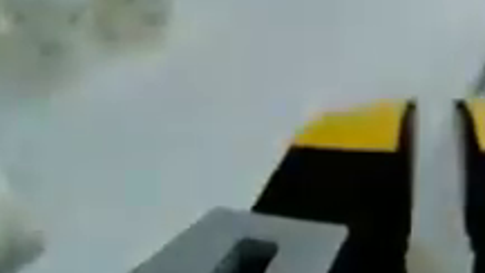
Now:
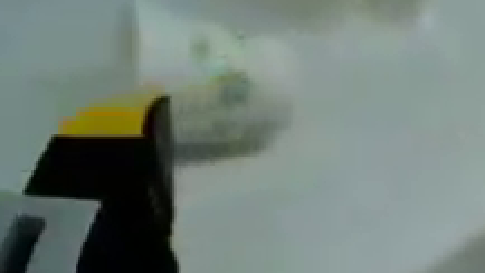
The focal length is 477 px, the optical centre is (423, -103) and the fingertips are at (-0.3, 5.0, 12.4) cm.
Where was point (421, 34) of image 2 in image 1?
[173, 44]
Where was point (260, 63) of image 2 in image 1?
out of view
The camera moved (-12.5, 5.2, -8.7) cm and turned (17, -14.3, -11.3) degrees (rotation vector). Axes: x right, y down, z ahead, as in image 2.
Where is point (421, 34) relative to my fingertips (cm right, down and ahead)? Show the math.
Same point in image 1: (173, 44)
Lens distortion: too large to triangulate
Estimated depth ≈ 37.9 cm
Right of the camera ≈ -0.2 cm
Down from the camera ≈ 11.2 cm
From the fingertips = (right, down, depth) - fingertips = (-0.2, 11.2, 37.9) - (-0.3, 5.0, 12.4) = (0.1, 6.2, 25.5) cm
If I closed now, would that point be between the fingertips? no
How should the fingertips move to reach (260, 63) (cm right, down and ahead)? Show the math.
Same point in image 1: out of view, so can't triangulate
Estimated depth ≈ 20.2 cm
Right of the camera ≈ -7.6 cm
Down from the camera ≈ 7.7 cm
From the fingertips = (right, down, depth) - fingertips = (-7.6, 7.7, 20.2) - (-0.3, 5.0, 12.4) = (-7.3, 2.7, 7.8) cm
If I closed now, would that point be between the fingertips? no
